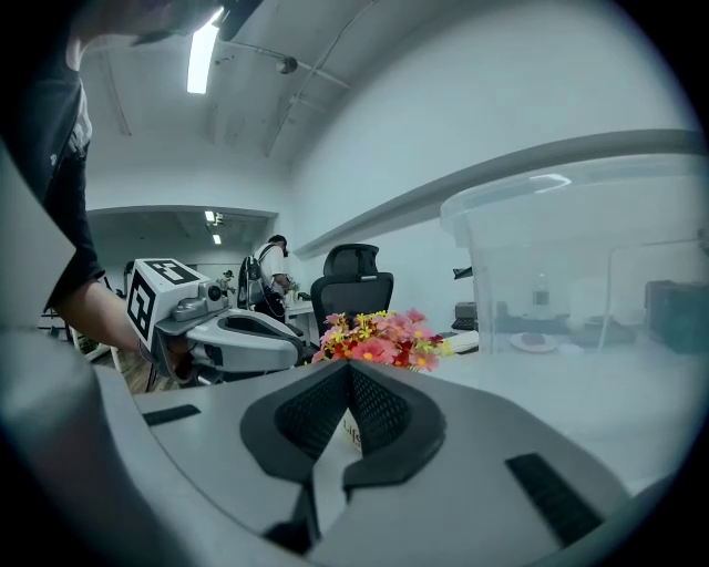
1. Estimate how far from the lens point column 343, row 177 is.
Roughly 1.38 meters.
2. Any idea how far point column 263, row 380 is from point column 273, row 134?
Roughly 3.10 meters.
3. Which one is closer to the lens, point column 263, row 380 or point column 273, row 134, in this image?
Point column 263, row 380.
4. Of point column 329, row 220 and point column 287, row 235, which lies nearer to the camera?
Point column 329, row 220.
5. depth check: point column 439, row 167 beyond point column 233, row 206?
Nope.
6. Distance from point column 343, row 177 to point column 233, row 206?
Roughly 1.77 meters.
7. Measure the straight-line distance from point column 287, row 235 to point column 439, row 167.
Roughly 2.31 meters.
